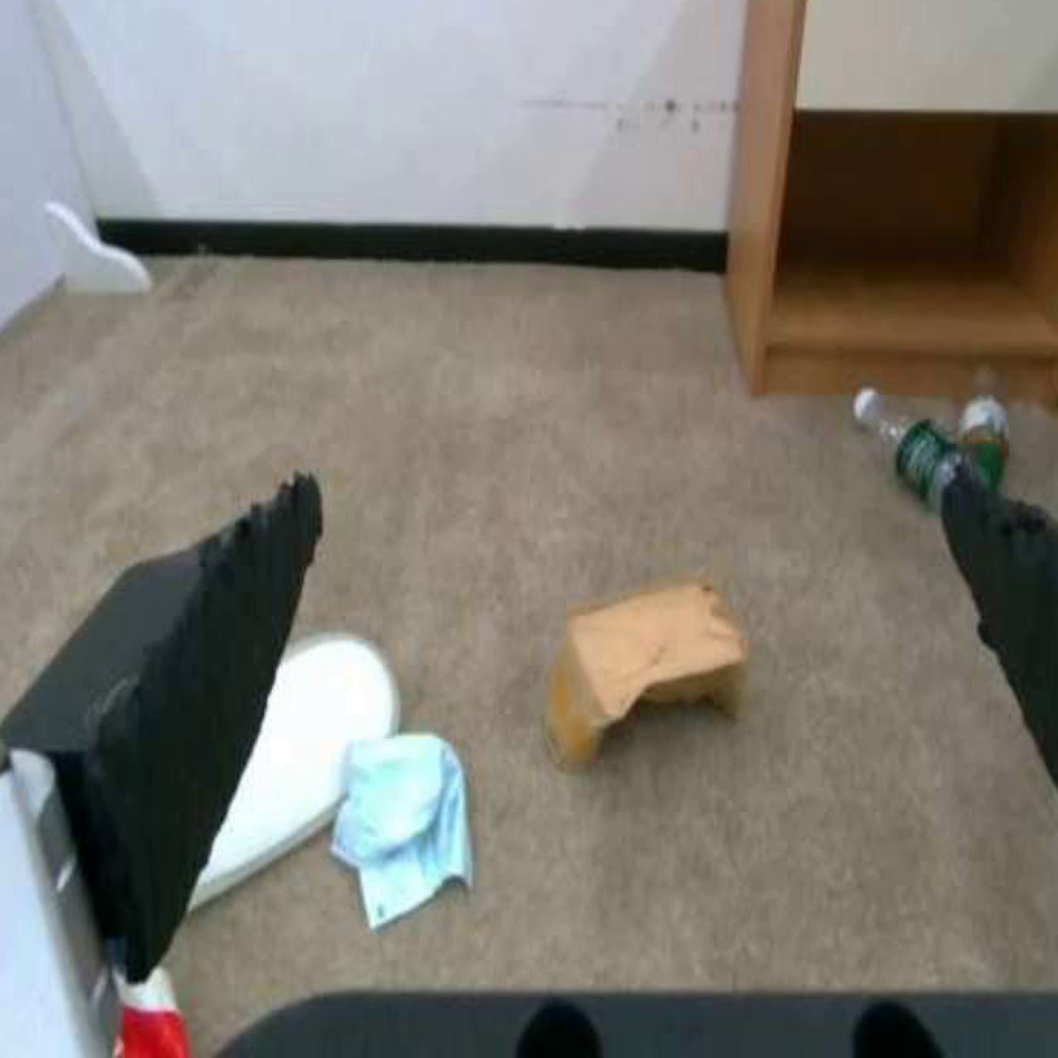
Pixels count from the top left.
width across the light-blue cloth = 10.0 centimetres
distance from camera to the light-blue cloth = 55.2 centimetres
